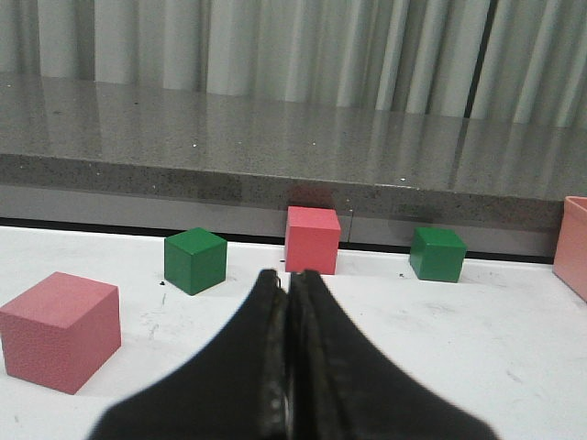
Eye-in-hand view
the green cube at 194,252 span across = 6.3 cm
